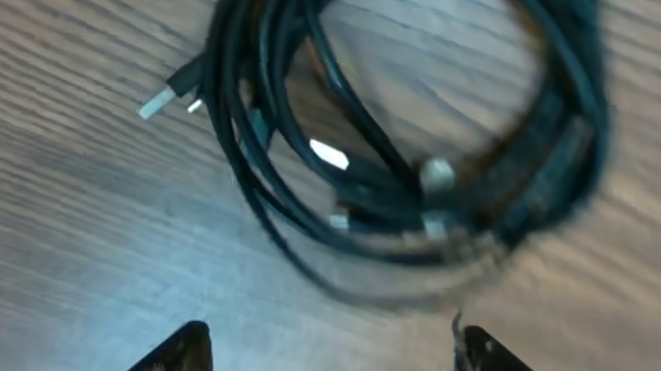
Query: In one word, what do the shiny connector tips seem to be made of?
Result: Metal
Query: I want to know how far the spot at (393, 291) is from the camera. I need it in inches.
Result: 8 inches
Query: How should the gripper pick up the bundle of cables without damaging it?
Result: Grip several loops together gently and lift slowly, without pulling on the connector ends.
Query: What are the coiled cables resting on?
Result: A wood-grained surface
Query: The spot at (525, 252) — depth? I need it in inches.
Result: 8 inches
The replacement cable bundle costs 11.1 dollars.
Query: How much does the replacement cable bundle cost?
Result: The replacement cable bundle costs 11.1 dollars.
